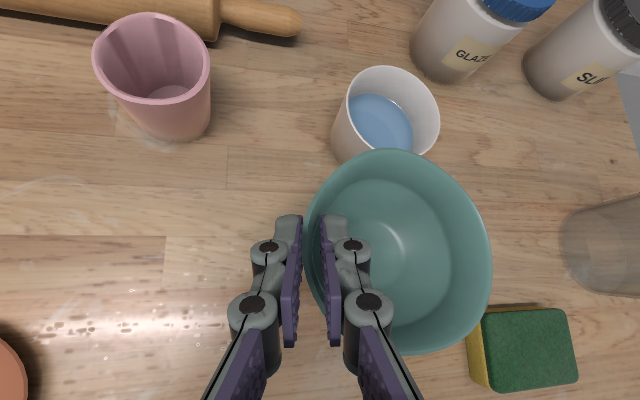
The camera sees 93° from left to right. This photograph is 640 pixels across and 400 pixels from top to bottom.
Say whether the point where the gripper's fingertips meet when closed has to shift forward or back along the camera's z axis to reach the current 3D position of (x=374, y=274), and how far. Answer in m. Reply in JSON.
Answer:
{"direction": "forward", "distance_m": 0.050}

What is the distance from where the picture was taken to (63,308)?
0.722 feet

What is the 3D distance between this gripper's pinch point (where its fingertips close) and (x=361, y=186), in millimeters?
63

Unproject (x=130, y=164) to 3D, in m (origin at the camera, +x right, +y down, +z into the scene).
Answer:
(-0.159, -0.030, 0.255)

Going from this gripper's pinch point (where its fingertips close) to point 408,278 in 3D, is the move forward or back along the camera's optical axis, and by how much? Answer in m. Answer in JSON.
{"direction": "forward", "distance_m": 0.049}

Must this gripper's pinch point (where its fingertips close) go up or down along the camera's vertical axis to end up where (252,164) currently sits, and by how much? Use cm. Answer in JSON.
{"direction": "up", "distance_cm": 5.7}

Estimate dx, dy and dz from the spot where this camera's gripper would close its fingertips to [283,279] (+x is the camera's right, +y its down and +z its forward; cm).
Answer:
(-0.9, 0.3, -3.5)

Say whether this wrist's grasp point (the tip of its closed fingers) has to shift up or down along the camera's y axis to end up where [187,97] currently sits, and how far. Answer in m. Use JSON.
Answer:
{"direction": "up", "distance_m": 0.093}

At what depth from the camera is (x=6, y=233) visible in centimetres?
22.2

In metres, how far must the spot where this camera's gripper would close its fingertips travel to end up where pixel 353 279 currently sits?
0.037

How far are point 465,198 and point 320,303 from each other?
0.099 m

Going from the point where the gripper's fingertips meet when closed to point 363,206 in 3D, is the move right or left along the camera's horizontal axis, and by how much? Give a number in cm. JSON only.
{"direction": "right", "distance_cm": 3.1}

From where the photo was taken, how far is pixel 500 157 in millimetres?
361

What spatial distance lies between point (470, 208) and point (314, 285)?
97 millimetres

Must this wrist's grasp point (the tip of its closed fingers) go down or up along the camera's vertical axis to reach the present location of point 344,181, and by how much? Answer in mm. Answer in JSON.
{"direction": "up", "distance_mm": 34}

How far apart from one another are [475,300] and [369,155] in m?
0.093

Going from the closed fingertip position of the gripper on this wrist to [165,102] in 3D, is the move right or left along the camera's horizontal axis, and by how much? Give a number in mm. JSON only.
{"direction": "left", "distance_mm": 97}

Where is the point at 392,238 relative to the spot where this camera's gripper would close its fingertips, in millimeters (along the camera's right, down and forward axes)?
(51, 1, 59)

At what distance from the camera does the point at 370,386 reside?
7.7cm

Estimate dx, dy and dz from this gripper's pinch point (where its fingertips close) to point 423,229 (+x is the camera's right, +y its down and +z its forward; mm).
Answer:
(69, -6, 52)
